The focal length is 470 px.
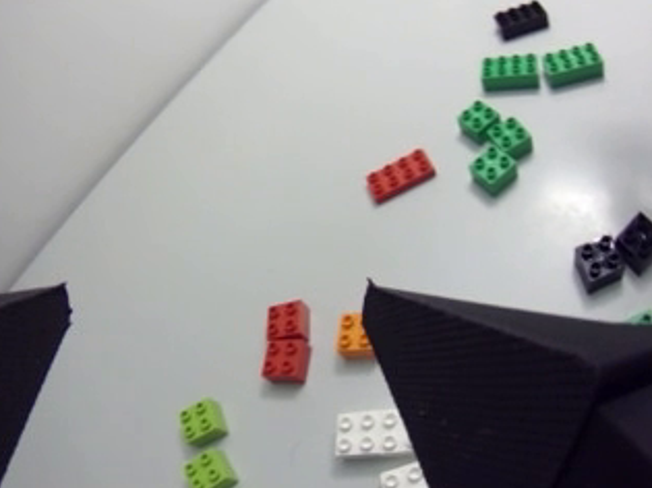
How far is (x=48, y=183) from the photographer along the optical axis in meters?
0.647

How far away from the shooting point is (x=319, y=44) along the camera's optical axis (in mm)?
642

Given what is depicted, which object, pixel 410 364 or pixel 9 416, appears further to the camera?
pixel 410 364

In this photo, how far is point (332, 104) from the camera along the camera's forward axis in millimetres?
553

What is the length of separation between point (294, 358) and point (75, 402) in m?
0.271

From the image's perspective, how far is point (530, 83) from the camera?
1.391ft

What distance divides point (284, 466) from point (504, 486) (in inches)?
11.73

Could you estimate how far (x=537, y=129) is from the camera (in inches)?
15.90

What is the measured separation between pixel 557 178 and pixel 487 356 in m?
0.349

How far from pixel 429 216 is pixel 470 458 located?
0.341 meters

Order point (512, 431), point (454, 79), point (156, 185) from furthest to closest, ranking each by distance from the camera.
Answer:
point (156, 185), point (454, 79), point (512, 431)

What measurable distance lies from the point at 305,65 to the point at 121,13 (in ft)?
1.054

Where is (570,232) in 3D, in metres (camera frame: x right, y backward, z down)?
(0.197, -0.340, -0.002)

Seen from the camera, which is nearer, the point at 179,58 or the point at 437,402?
the point at 437,402

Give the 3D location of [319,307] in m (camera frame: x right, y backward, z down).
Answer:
(-0.004, -0.405, 0.054)

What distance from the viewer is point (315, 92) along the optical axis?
0.582 meters

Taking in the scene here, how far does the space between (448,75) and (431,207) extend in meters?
0.179

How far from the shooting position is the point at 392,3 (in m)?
0.625

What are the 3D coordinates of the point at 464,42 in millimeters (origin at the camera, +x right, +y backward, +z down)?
(176, -510, -229)

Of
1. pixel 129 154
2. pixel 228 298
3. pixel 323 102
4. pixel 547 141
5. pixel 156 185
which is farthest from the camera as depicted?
pixel 129 154

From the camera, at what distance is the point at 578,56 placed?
395mm

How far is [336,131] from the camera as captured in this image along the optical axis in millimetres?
522

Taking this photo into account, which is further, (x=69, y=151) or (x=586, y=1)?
(x=69, y=151)
